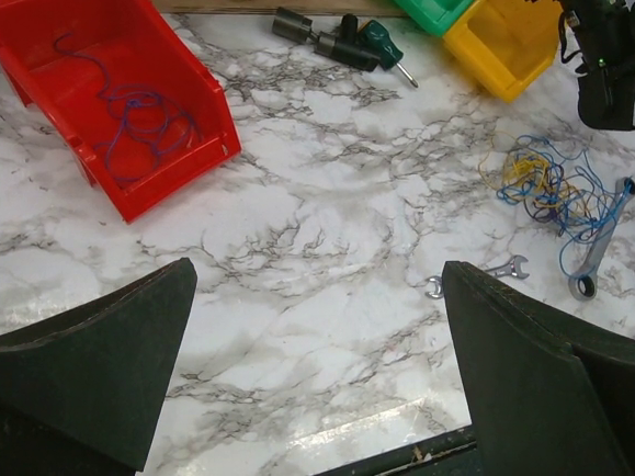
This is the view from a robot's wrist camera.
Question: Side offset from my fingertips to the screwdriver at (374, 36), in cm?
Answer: Right 4.7 cm.

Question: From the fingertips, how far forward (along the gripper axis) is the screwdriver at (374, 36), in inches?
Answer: 15.8 in.

